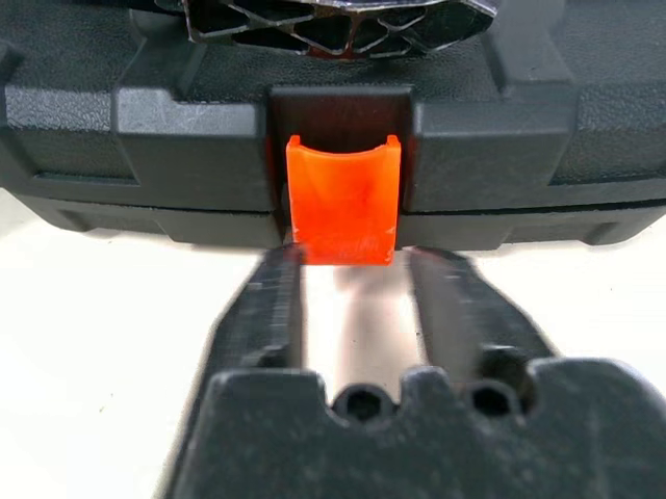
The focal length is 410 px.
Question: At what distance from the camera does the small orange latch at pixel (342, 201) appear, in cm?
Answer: 10.4

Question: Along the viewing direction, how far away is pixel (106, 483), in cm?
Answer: 10.3

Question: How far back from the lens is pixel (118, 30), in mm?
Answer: 113

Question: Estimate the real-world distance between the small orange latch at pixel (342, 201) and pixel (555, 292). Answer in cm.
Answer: 7.9

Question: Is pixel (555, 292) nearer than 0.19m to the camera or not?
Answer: yes

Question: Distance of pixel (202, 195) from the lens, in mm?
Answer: 112

